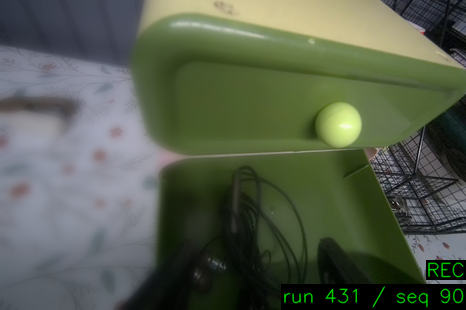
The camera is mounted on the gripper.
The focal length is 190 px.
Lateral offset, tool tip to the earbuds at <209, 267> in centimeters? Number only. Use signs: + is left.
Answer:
3.3
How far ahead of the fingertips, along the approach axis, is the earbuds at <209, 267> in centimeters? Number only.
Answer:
2.3
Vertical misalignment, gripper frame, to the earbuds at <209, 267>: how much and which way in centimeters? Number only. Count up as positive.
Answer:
-5.4
